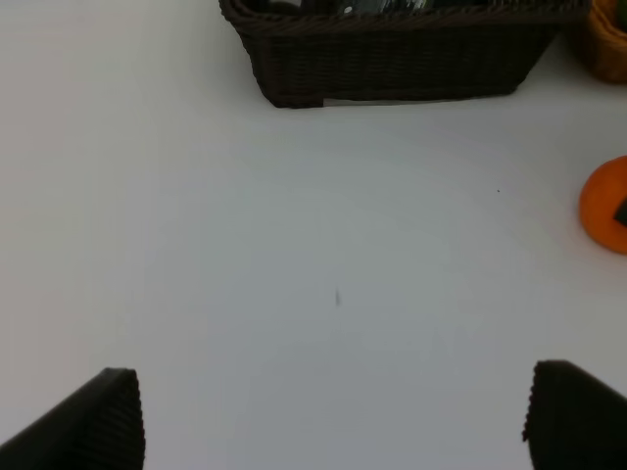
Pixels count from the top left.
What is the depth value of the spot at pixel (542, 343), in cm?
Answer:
41.5 centimetres
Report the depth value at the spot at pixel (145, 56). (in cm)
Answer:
57.1 centimetres
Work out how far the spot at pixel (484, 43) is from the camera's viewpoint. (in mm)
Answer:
494 millimetres
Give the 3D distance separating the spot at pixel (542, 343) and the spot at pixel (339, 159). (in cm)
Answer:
21.7 centimetres
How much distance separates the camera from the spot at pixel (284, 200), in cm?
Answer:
47.9 centimetres
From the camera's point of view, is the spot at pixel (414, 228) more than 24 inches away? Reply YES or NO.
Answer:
NO
